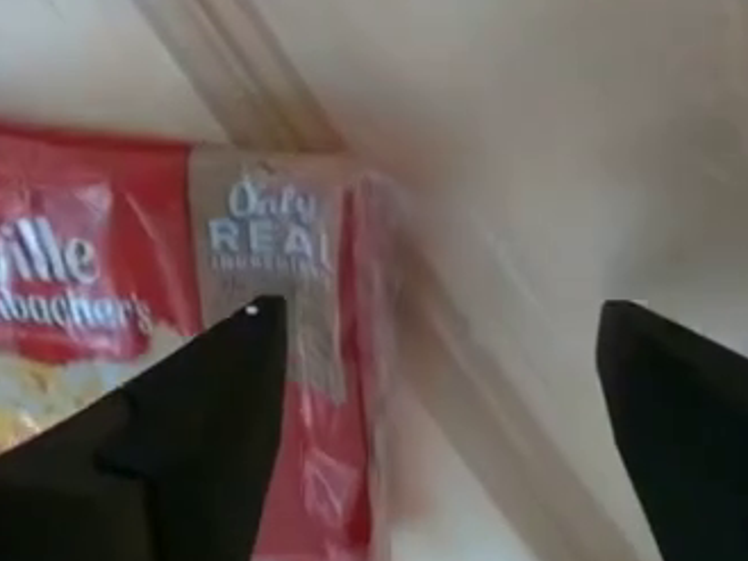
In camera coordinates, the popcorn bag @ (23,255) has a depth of 6 in.
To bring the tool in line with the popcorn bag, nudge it left.
